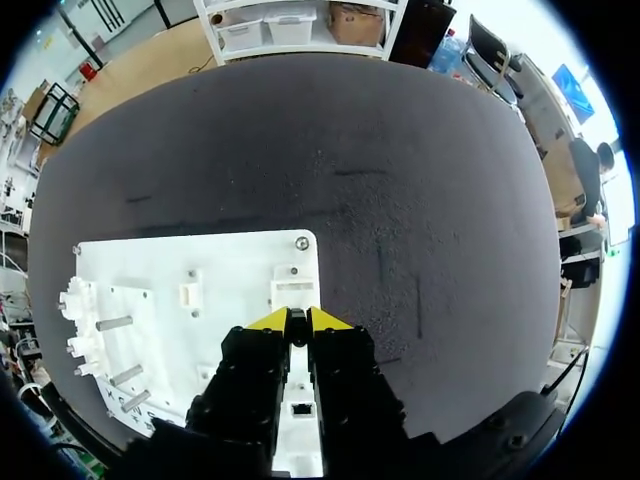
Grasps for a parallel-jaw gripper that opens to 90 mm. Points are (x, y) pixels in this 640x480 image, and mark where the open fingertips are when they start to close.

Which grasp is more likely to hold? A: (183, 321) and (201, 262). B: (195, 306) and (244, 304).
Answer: A

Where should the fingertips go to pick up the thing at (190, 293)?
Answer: [[175, 292], [210, 296]]

